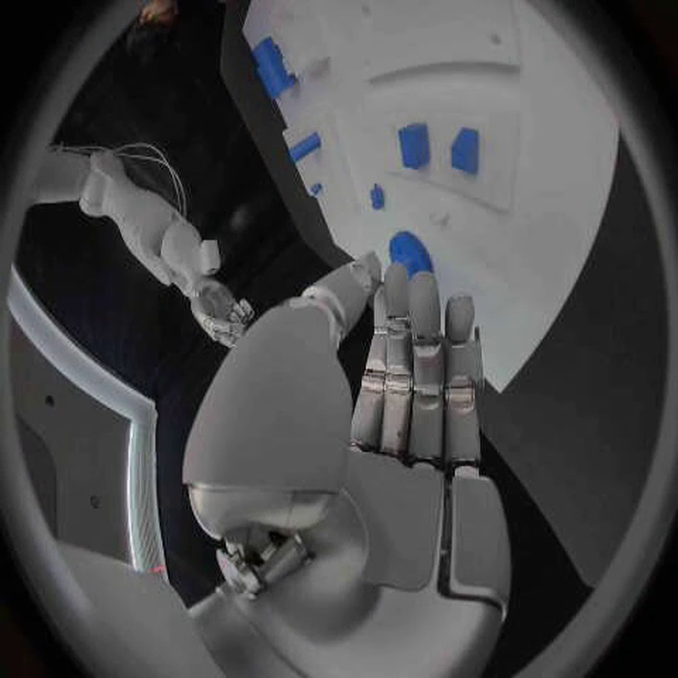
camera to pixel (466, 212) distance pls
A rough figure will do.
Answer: About 11 centimetres from the camera.
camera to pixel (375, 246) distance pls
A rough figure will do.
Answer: About 28 centimetres from the camera.
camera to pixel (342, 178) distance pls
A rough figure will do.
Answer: About 23 centimetres from the camera.
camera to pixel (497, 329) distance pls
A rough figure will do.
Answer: About 14 centimetres from the camera.
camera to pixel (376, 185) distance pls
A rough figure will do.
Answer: About 18 centimetres from the camera.
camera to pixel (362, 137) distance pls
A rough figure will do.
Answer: About 15 centimetres from the camera.
